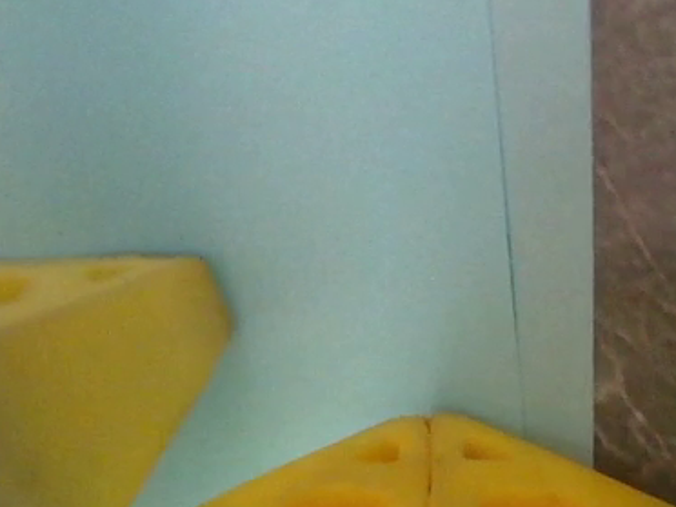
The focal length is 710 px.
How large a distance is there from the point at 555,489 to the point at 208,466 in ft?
0.230

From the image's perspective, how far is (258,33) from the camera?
3.53 inches

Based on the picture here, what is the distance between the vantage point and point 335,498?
0.074 meters

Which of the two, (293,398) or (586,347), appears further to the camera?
(293,398)

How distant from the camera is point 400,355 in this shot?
3.67 inches

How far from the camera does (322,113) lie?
0.088 m

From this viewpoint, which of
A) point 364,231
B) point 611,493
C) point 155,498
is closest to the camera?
point 611,493

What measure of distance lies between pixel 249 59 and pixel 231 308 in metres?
0.037

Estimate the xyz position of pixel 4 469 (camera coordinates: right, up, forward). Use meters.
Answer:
(-0.033, -0.022, 0.079)

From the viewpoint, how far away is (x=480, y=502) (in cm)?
7.0

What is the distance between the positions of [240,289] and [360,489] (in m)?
0.041

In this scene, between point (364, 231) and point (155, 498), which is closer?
point (364, 231)

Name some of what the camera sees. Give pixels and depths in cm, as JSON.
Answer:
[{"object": "paper", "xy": [209, 26], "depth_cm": 9.3}]

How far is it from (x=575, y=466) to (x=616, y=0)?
0.158 feet

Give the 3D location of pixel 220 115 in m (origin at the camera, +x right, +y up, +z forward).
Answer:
(-0.016, 0.019, 0.098)

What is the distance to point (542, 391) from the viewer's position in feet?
0.265

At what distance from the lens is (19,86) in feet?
0.346

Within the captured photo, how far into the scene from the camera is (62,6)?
0.327 ft
